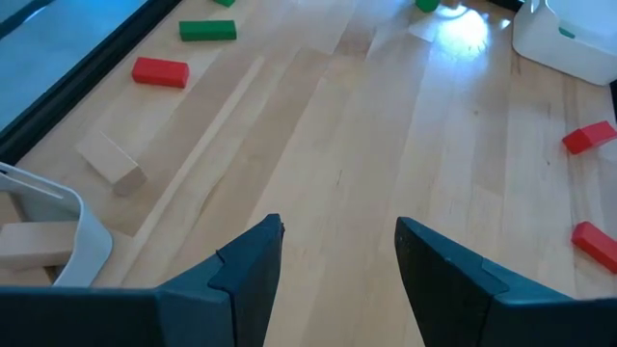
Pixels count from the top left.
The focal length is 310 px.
To turn away from the plain tan wooden block at (99, 150), should the wrist camera pan left or right?
A. right B. left
A

If this photo were rotated 180 degrees, which would then sit nearer the bottom edge, the plain tan wooden block at (99, 150) or the green block at (206, 30)?
A. the green block B. the plain tan wooden block
A

Swiping on a touchscreen showing this image from the plain tan wooden block at (99, 150) straight over to the green block at (206, 30), would the swipe go right or left?
A. right B. left
A

